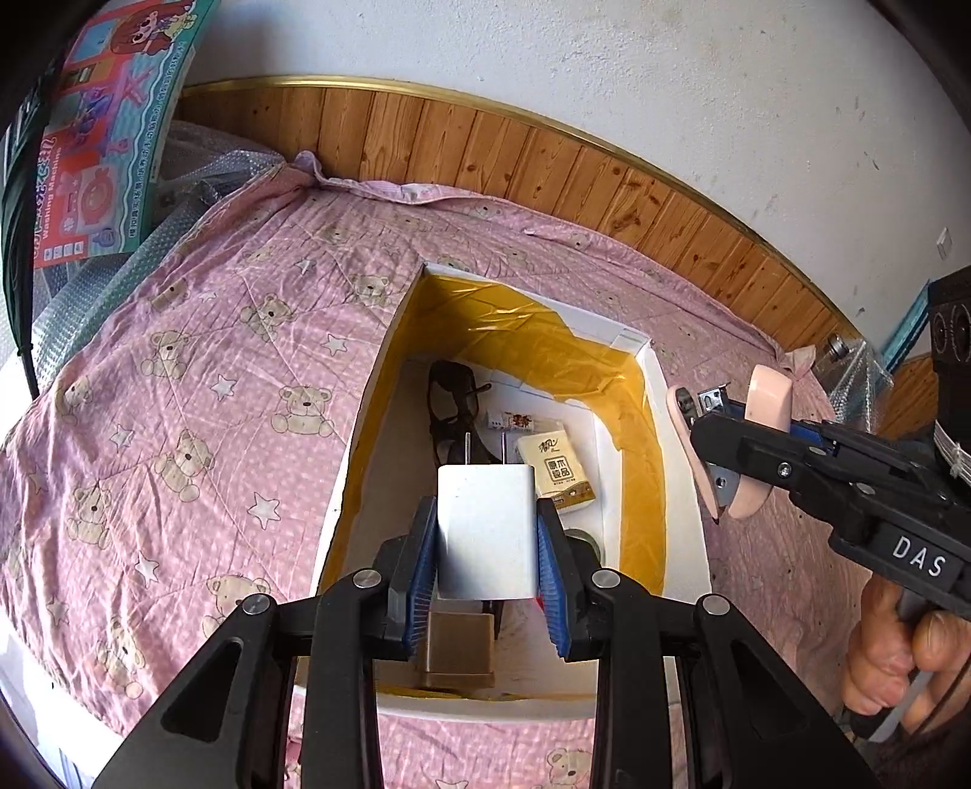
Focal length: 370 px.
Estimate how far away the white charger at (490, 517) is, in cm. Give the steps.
Real span ~ 2.9 cm
Edges: (437, 517), (535, 517)
Span in the image = 535 - 437 = 98 px
Distance = focal length * real span / span in the image = 370 * 2.9 / 98 = 10.9 cm
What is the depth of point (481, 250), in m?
0.540
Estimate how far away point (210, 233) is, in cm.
39.1
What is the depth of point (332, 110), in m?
0.454
